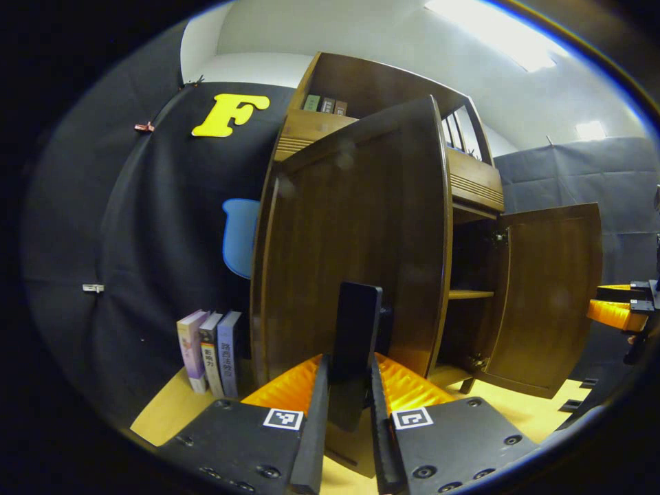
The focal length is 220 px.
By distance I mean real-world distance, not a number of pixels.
Input: How far is point [196, 327] from point [188, 309]? Use a full sentence.
Output: Measured in 3D, the distance from point [196, 327] to point [188, 309] is 32.5 centimeters.
Input: What's the additional depth of point [263, 104] compared with point [192, 170]? Use a full sentence.
Output: The depth of point [263, 104] minus the depth of point [192, 170] comes out to 12.1 centimeters.
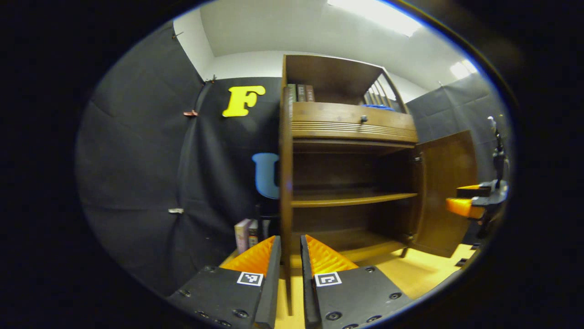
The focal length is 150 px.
Input: How far is point [198, 115] from point [191, 226]? Use a full sentence.
Output: Measured in 3D, the distance from point [198, 115] to point [191, 226] is 86.9 centimeters.
Input: What's the additional depth of point [187, 109] compared with point [392, 234]? Use a full sentence.
Output: The depth of point [187, 109] minus the depth of point [392, 234] comes out to 21.1 centimeters.
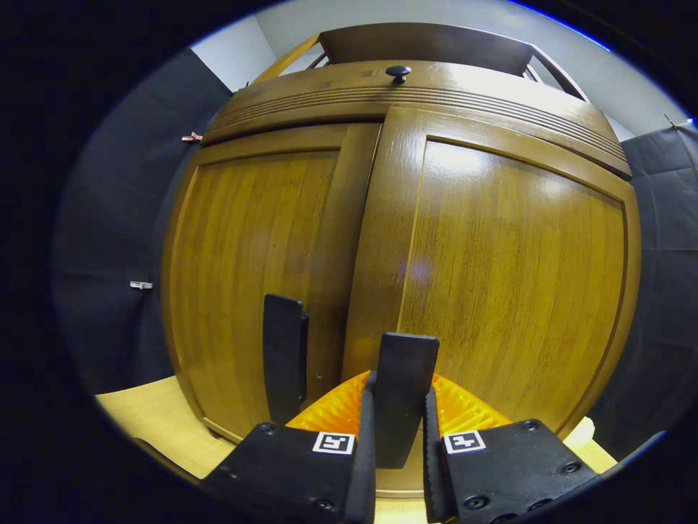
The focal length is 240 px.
Input: How far is point [217, 288] from point [232, 327]? Use a full sentence.
Output: Measured in 3D, the distance from point [217, 288] to point [232, 327] is 4.5 centimeters.
Input: What's the additional depth of point [325, 134] compared with point [590, 260]? Use a full sentence.
Output: The depth of point [325, 134] minus the depth of point [590, 260] comes out to 7.8 centimeters.
